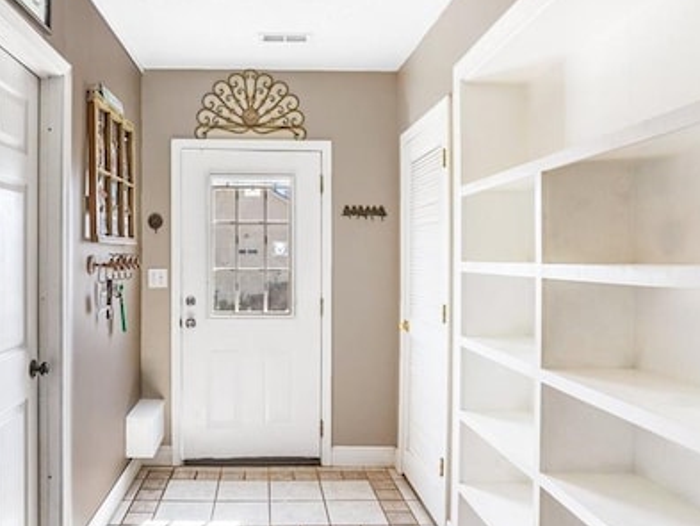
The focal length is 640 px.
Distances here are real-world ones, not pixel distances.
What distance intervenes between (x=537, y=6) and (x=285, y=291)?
2330 mm

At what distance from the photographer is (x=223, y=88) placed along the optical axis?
375cm

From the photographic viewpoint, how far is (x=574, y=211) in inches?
73.2

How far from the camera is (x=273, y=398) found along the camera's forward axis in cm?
384

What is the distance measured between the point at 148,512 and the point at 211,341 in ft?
3.43

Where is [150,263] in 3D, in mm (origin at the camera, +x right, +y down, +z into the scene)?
(-1197, 0, 3700)

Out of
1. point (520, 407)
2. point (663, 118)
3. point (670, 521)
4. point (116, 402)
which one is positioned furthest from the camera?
point (116, 402)

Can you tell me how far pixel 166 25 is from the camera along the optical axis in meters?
2.97

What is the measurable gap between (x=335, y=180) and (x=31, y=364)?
2.18 metres

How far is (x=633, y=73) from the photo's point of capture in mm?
2027

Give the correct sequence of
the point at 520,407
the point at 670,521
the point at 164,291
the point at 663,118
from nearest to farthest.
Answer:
the point at 663,118
the point at 670,521
the point at 520,407
the point at 164,291

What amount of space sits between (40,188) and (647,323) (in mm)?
2024

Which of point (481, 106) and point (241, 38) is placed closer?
point (481, 106)

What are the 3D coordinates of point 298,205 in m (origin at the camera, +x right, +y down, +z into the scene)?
(-0.32, -0.35, 3.82)

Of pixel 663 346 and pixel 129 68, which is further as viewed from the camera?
pixel 129 68

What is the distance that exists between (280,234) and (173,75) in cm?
115

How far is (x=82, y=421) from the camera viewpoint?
252cm

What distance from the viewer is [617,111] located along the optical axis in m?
2.12

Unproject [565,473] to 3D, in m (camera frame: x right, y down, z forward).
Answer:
(0.61, 0.60, 1.91)

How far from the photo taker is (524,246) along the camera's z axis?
8.65 feet

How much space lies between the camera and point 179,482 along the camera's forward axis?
348 centimetres

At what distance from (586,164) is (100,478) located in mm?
2392

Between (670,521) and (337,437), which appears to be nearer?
(670,521)
